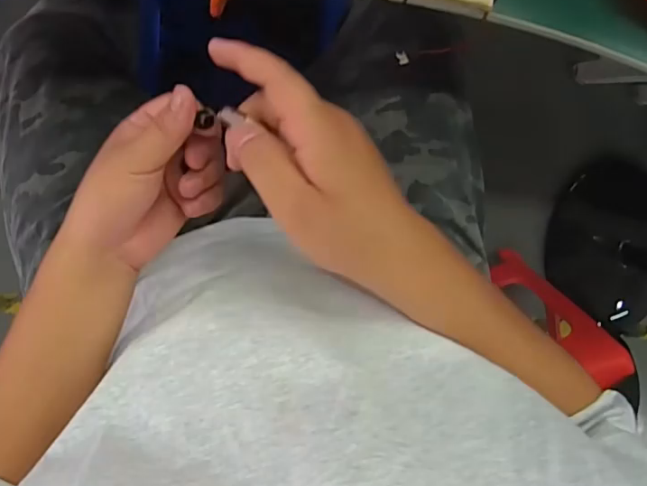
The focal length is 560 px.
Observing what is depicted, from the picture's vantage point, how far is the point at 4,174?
497 millimetres

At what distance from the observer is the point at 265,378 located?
12.28 inches

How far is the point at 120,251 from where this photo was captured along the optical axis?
0.35 meters

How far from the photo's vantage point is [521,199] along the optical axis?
1.23 metres

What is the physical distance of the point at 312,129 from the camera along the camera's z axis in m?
0.29

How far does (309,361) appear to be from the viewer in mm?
317

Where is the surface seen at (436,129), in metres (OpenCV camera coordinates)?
(0.116, -0.114, 0.542)

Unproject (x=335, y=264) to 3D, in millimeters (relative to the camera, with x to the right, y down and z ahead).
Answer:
(6, 12, 305)

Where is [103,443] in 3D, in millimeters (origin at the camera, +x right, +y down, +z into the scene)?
(-131, 120, 299)

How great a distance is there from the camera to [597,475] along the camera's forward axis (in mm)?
245

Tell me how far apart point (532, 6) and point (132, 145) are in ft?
1.19

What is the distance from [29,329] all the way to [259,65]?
0.724ft

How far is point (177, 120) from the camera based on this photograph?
1.047 ft

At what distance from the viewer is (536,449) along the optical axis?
0.27 m
